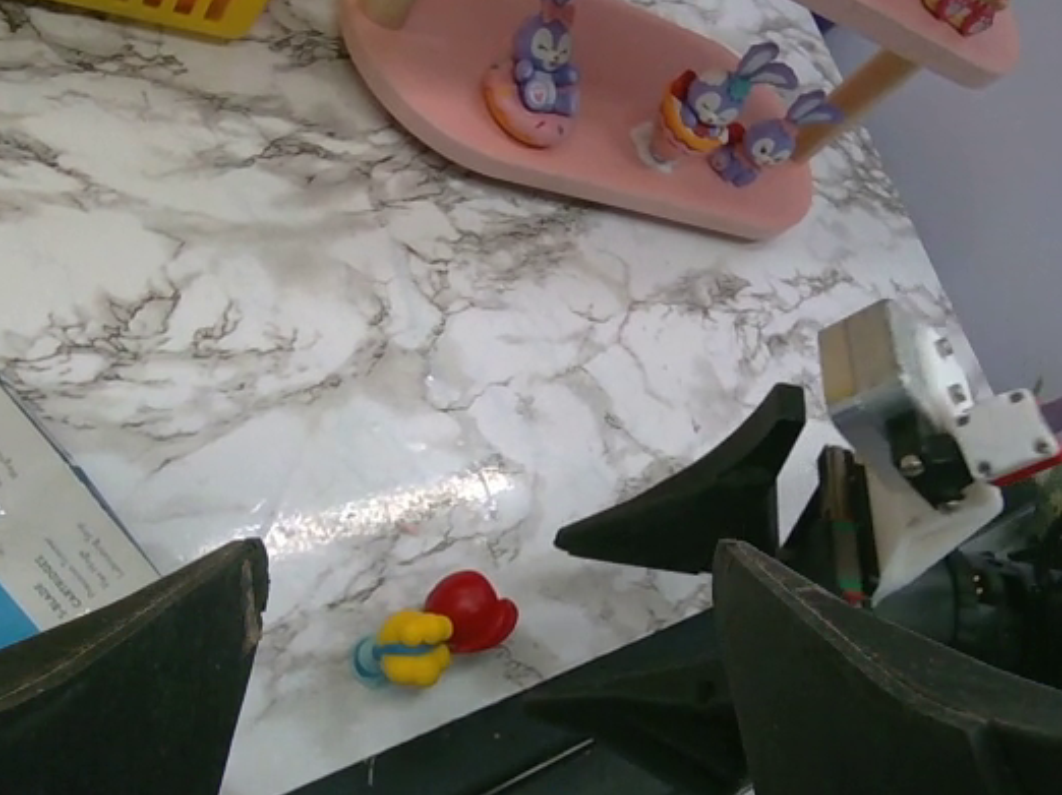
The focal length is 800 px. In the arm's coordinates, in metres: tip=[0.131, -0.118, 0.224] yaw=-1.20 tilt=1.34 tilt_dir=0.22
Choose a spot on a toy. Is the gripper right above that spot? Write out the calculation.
Toy: pixel (702, 102)
Where the gripper would land: (225, 698)
Gap right in the image ≈ 0.211 m
Gap up in the image ≈ 0.355 m
Image right, in the arm's axes = (cos(yaw), sin(yaw)) = (cos(-1.20), sin(-1.20)) = (0.362, -0.932)
Image up, in the arm's axes = (-sin(yaw), cos(yaw)) = (0.932, 0.362)
Move = gap right × image right + gap up × image up = 0.211 × (0.362, -0.932) + 0.355 × (0.932, 0.362) = (0.407, -0.068) m
Goal = tip + move = (0.131, -0.118) + (0.407, -0.068) = (0.538, -0.186) m
Distance to move = √(0.407² + (-0.068)²) = 0.413 m
Lined up (within 0.02 m)? 0.413 ≥ 0.02, so no
